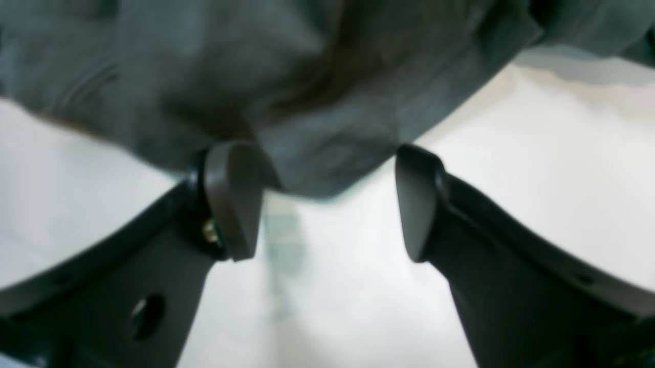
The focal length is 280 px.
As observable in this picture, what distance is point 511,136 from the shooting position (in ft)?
0.417

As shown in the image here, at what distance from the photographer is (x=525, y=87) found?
0.122 m

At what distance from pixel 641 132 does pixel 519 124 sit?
0.058 meters

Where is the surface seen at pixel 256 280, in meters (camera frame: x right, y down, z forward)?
(-0.038, 0.050, 0.146)

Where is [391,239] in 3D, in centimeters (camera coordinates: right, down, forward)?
(3.1, 2.8, 14.0)

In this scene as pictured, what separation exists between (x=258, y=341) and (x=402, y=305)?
0.270ft

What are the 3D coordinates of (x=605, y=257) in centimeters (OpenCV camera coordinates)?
(14.4, 3.8, 14.3)

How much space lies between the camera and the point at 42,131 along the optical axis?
126 millimetres

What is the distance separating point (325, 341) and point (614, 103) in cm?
18.3

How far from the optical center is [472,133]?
12.6 cm

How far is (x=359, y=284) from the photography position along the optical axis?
14.6cm

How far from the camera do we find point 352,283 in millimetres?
146

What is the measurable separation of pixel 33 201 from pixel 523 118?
234 mm

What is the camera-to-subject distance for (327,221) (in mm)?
137

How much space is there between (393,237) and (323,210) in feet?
0.124

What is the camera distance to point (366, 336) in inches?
6.11

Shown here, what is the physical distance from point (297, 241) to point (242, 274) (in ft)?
0.114

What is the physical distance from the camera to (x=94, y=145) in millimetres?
129
